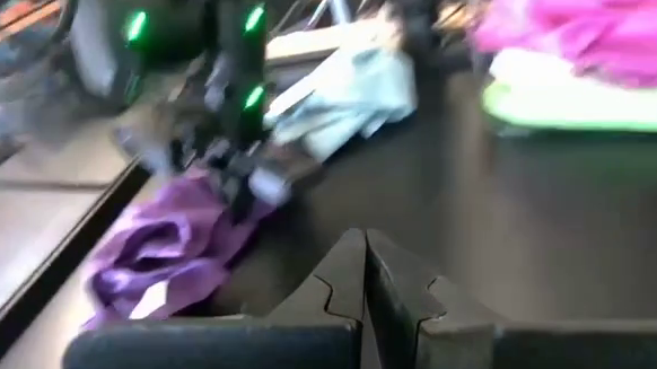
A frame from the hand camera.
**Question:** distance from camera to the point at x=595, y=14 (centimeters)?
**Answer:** approx. 27.1 centimeters

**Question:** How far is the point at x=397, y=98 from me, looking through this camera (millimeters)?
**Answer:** approx. 383 millimeters

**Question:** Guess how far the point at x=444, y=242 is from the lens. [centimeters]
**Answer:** approx. 28.4 centimeters

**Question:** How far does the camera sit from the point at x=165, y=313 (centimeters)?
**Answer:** approx. 26.2 centimeters

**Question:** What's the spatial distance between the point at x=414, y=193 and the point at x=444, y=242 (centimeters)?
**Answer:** approx. 5.9 centimeters

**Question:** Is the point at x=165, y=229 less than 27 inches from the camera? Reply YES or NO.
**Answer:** YES

